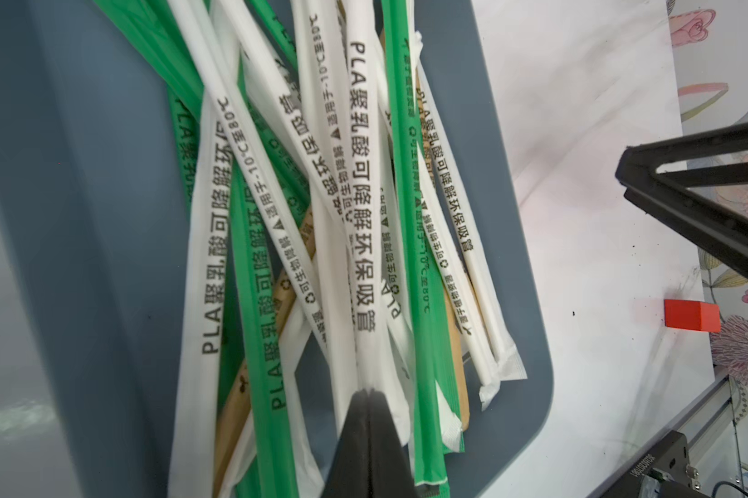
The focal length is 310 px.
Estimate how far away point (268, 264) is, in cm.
11.1
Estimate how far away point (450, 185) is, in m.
0.163
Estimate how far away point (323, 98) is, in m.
0.113
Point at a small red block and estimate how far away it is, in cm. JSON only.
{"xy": [690, 314], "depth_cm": 33.3}
